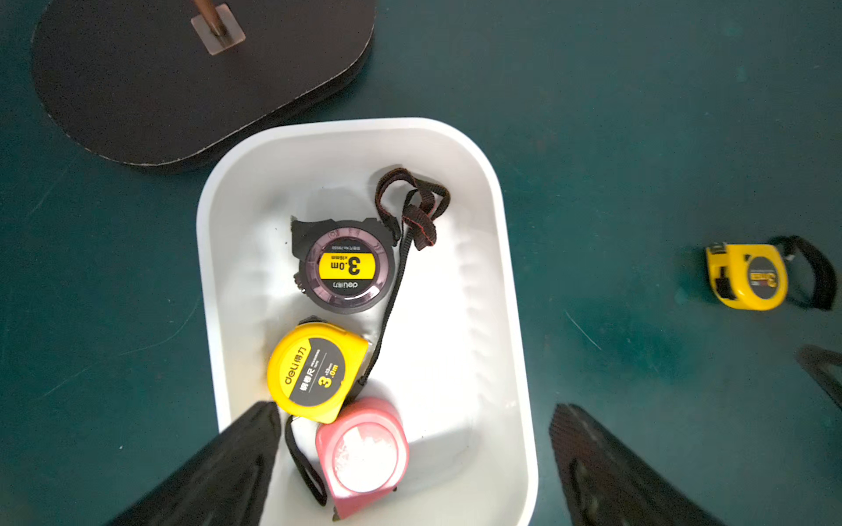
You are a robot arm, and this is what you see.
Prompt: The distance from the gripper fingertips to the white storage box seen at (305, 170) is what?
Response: approximately 16.2 centimeters

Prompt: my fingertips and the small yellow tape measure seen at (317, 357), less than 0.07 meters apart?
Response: nope

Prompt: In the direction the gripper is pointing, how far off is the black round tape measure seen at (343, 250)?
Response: approximately 10.2 centimeters

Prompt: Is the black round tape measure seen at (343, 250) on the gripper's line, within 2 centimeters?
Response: nope

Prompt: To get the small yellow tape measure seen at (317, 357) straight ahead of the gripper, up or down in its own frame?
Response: down

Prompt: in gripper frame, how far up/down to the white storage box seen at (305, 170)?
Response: up: 4.7 centimeters

